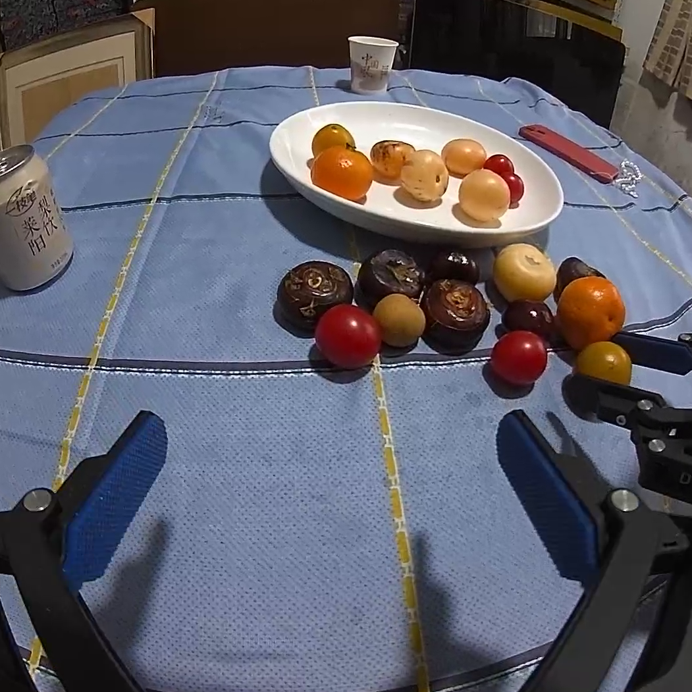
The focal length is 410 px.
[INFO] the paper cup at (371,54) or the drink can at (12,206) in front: The drink can
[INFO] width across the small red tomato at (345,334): 1.3 inches
